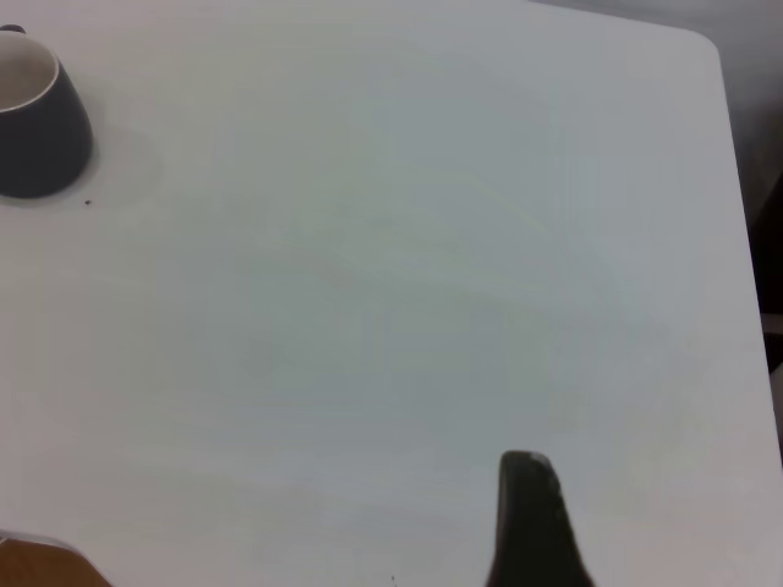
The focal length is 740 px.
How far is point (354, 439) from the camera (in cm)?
48.1
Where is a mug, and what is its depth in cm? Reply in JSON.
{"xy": [44, 122], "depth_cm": 49.3}
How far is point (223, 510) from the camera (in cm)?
45.2
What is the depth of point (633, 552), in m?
0.465
